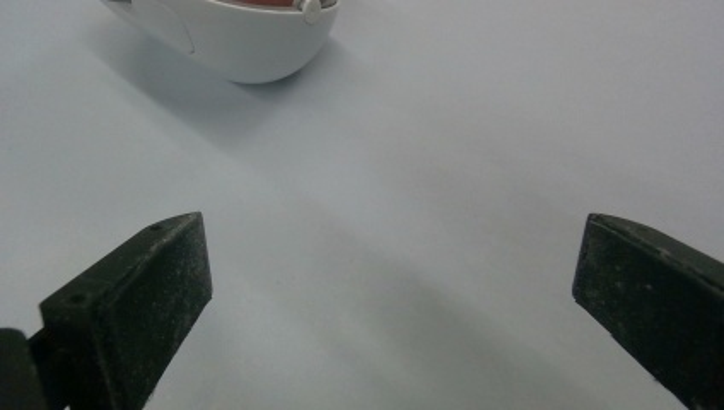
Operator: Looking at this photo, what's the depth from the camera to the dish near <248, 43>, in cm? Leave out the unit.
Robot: 14.4
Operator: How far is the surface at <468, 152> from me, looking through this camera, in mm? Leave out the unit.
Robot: 168
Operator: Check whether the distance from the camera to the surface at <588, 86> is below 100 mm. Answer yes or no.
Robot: no
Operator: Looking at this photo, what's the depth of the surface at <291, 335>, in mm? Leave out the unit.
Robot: 135
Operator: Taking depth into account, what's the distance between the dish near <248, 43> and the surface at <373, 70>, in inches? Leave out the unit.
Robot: 2.8
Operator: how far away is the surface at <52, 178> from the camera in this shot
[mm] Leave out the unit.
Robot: 171
